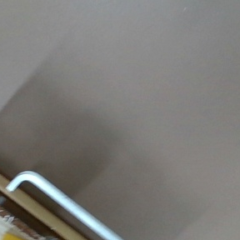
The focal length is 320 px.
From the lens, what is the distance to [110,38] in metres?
0.459

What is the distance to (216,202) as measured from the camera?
1.730 feet

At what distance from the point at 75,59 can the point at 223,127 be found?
246 millimetres

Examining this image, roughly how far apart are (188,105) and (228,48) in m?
0.100

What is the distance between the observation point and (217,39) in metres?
0.469

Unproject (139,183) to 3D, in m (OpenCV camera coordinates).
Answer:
(0.031, 0.102, 0.512)

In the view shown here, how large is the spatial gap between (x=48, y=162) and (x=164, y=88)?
0.685 feet

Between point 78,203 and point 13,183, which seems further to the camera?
point 78,203

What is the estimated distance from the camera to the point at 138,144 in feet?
1.631

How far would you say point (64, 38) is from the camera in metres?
0.455

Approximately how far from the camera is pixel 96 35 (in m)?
0.457

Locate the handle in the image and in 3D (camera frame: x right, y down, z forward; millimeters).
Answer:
(76, 208), at (-50, 101, 361)

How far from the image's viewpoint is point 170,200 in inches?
20.54

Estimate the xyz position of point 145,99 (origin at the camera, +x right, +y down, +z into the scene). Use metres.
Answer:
(0.037, -0.030, 0.482)

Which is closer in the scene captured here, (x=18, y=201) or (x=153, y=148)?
(x=18, y=201)

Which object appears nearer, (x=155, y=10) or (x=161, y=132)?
(x=155, y=10)

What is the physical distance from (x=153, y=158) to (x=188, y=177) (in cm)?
6.4

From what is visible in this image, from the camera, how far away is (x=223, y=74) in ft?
1.577
